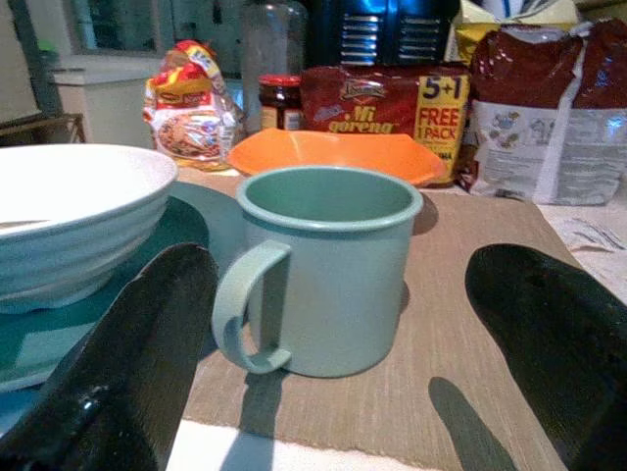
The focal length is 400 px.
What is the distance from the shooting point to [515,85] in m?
0.383

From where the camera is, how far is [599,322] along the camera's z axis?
63mm

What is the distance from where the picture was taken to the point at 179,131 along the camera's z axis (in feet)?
1.507

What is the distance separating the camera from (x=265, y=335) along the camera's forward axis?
181mm

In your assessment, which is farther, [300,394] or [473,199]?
[473,199]

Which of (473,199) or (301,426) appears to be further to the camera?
(473,199)

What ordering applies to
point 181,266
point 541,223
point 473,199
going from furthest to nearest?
point 473,199 → point 541,223 → point 181,266

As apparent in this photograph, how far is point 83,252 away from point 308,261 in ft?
0.333

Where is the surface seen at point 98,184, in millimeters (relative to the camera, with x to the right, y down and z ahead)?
(-147, -31, 270)

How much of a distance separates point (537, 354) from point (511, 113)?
37.1 centimetres

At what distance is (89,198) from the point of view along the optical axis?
0.268 m

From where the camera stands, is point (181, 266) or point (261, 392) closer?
point (181, 266)

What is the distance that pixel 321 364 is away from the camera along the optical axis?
175 millimetres

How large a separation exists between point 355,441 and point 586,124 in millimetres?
381

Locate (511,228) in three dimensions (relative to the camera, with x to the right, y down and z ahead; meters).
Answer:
(0.173, -0.002, 0.344)

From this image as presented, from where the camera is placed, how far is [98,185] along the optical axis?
27.0 cm

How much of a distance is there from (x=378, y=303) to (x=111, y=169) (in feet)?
0.687

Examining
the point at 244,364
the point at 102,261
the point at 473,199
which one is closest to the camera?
the point at 244,364

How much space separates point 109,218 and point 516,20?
0.593 meters

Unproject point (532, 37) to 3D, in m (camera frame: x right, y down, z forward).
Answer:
(0.213, -0.187, 0.383)

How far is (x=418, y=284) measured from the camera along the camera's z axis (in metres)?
0.256

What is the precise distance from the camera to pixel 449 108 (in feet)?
1.353

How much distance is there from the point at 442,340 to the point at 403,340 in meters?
0.021
